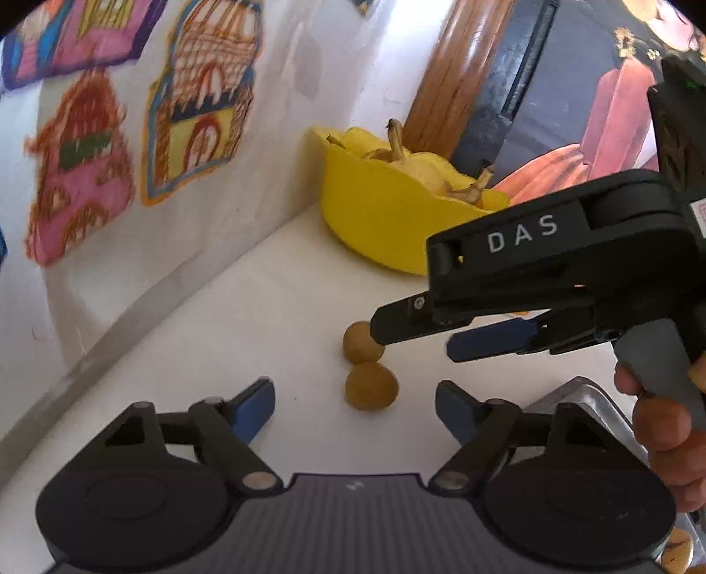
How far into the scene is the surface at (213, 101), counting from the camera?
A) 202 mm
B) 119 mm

B

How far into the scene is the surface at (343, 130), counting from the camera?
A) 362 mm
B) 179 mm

A

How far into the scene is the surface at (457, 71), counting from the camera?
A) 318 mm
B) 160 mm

A

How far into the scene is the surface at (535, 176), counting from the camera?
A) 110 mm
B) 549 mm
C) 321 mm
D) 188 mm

B

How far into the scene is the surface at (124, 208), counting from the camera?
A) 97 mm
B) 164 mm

A

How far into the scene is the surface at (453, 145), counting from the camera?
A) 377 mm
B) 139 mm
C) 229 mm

A

